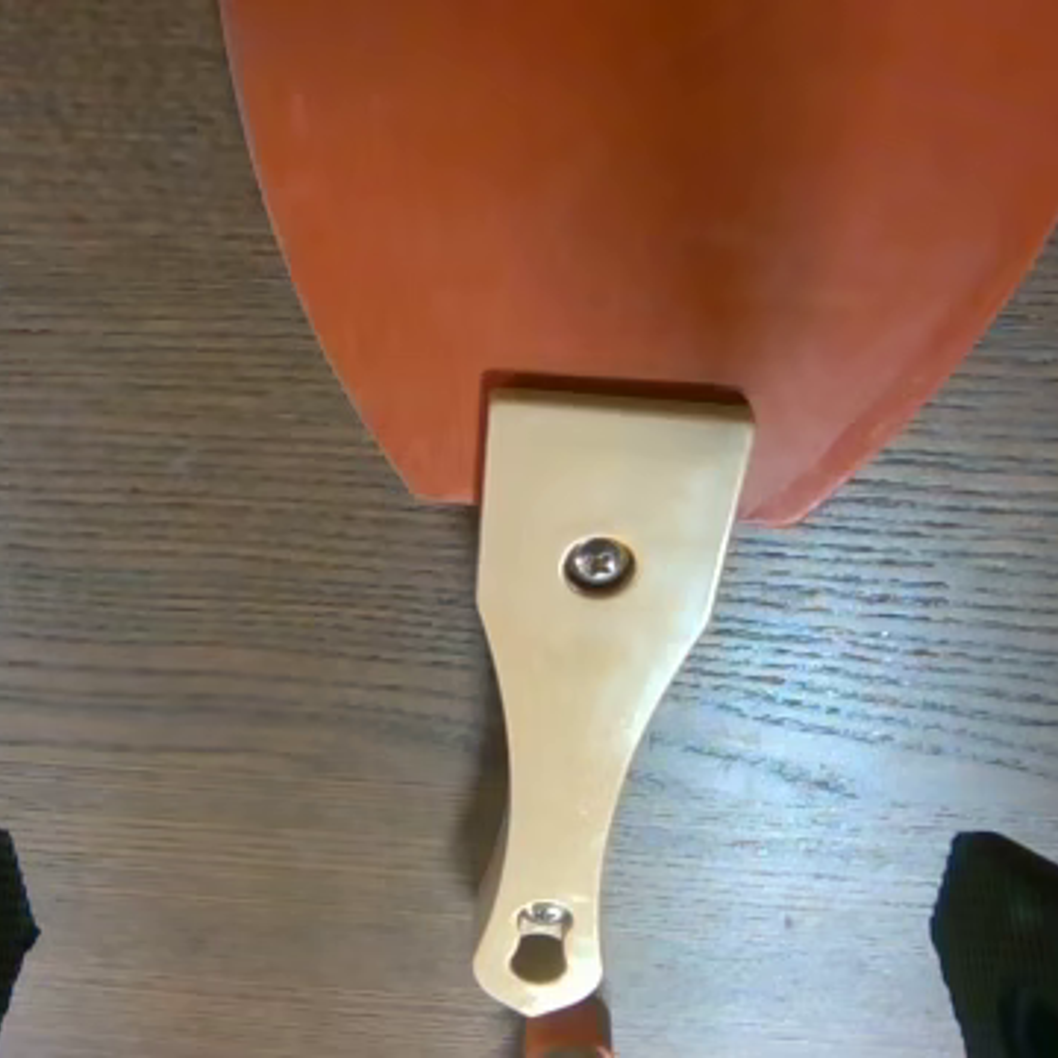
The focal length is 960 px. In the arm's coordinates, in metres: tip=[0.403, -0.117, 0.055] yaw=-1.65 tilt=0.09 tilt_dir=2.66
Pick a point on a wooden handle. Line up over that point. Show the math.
Wooden handle: at (612, 468)
Going straight down, the gripper lands at: (483, 604)
Gap right in the picture ~ 0.016 m
Gap up in the picture ~ 0.022 m
Picture right, in the arm's axes = (cos(yaw), sin(yaw)) = (cos(-1.65), sin(-1.65)) = (-0.079, -0.997)
Picture up, in the arm's axes = (-sin(yaw), cos(yaw)) = (0.997, -0.079)
Move = gap right * picture right + gap up * picture up = 0.016 * (-0.079, -0.997) + 0.022 * (0.997, -0.079) = (0.021, -0.018) m
New position = tip + move = (0.403, -0.117) + (0.021, -0.018) = (0.424, -0.135) m
Length of the move = sqrt(0.021**2 + (-0.018)**2) = 0.028 m
Lined up to begin with (within 0.02 m)? 0.028 >= 0.02, so no
